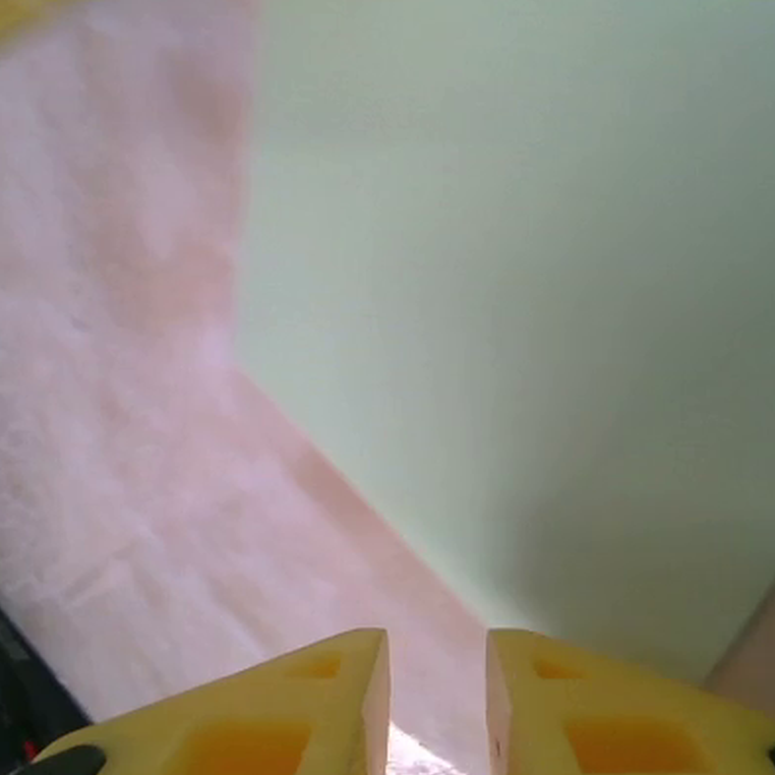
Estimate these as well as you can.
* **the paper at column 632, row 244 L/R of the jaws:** Right.
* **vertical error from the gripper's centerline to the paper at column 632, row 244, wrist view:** 5 cm up.
